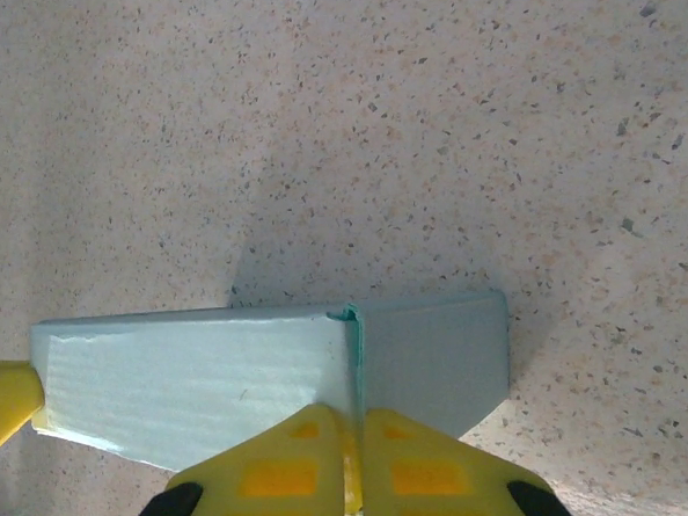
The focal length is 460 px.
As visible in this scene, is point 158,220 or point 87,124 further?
point 87,124

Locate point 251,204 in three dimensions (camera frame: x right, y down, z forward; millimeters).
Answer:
(-49, -29, 245)

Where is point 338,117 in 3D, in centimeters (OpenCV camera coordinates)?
(-0.2, -6.5, 21.2)

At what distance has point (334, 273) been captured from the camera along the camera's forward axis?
215 mm

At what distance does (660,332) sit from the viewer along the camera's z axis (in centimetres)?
14.3

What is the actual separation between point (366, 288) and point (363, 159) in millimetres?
58

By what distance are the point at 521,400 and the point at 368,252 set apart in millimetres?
87

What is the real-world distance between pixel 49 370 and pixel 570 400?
19.0 cm

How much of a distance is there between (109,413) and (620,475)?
17.0 centimetres

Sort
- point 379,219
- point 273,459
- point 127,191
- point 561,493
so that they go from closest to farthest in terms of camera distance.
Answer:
1. point 273,459
2. point 561,493
3. point 379,219
4. point 127,191

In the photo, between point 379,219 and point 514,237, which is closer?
point 514,237

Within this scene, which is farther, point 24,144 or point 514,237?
point 24,144

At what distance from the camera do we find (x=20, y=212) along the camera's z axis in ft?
1.353

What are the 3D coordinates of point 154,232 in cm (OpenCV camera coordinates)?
(-12.3, -1.7, 29.5)

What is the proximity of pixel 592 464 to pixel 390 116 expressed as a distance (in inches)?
6.06

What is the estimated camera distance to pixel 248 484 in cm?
6.8

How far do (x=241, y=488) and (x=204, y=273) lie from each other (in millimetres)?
216

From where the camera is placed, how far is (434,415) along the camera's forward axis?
11.9cm

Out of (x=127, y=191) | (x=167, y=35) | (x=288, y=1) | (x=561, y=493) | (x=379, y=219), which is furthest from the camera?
(x=127, y=191)

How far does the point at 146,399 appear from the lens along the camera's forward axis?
0.132 meters

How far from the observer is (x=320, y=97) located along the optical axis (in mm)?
218

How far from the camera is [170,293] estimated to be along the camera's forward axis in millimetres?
287

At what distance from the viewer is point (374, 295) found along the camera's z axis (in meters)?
0.203
